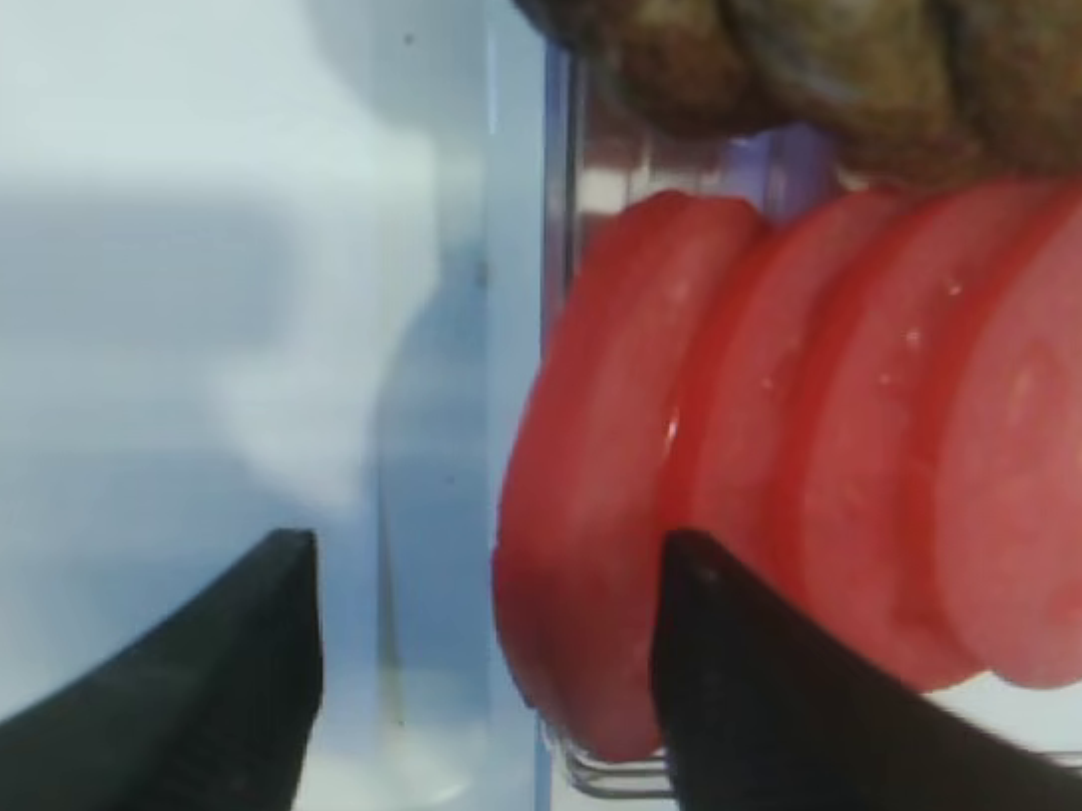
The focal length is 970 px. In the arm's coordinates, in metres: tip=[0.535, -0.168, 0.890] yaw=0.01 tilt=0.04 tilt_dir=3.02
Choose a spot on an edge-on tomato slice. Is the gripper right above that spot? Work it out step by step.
Edge-on tomato slice: pixel (1015, 483)
Going straight down, the gripper lands at: (488, 603)
Offset right in the image ≈ 0.076 m
Offset up in the image ≈ 0.006 m
Image right, in the arm's axes = (cos(yaw), sin(yaw)) = (cos(0.01), sin(0.01)) = (1.000, 0.010)
Image up, in the arm's axes = (-sin(yaw), cos(yaw)) = (-0.010, 1.000)
Move = offset right × image right + offset up × image up = 0.076 × (1.000, 0.010) + 0.006 × (-0.010, 1.000) = (0.076, 0.007) m
Goal = tip + move = (0.535, -0.168) + (0.076, 0.007) = (0.611, -0.161) m
Distance to move = √(0.076² + 0.007²) = 0.076 m
Lined up (within 0.02 m)? 0.076 ≥ 0.02, so no
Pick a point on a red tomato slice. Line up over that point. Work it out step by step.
Red tomato slice: pixel (576, 548)
Going straight down, the gripper lands at: (488, 603)
Offset right in the image ≈ 0.010 m
Offset up in the image ≈ 0.012 m
Image right, in the arm's axes = (cos(yaw), sin(yaw)) = (cos(0.01), sin(0.01)) = (1.000, 0.010)
Image up, in the arm's axes = (-sin(yaw), cos(yaw)) = (-0.010, 1.000)
Move = offset right × image right + offset up × image up = 0.010 × (1.000, 0.010) + 0.012 × (-0.010, 1.000) = (0.010, 0.012) m
Goal = tip + move = (0.535, -0.168) + (0.010, 0.012) = (0.545, -0.156) m
Distance to move = √(0.010² + 0.012²) = 0.016 m
Lined up before the move (within 0.02 m)? 0.016 < 0.02, so yes
